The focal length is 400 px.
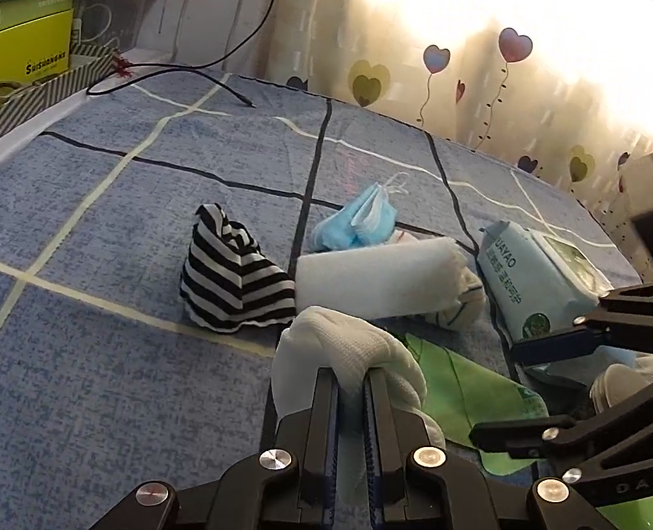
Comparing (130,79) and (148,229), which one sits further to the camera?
(130,79)

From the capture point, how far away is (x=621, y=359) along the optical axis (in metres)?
0.229

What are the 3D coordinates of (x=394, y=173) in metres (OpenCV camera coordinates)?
(0.077, -0.104, 0.443)

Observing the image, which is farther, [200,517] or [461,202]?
[461,202]

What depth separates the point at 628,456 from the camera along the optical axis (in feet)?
0.330

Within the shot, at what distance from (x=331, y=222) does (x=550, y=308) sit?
0.173 metres

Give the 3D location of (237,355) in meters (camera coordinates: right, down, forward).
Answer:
(-0.048, 0.048, 0.204)

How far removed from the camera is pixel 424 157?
520 mm

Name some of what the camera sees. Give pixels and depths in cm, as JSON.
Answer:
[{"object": "white sock", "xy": [341, 350], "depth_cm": 11.4}]

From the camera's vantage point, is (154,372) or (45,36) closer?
(154,372)

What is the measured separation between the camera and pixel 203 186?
31.2 cm

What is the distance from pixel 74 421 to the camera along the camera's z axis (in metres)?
0.147

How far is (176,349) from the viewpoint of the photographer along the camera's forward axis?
0.642 feet

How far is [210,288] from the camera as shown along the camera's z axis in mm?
203

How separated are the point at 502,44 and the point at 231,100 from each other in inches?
19.22

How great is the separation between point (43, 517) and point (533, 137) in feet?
2.672

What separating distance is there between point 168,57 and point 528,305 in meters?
0.662

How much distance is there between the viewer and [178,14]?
1.918 feet
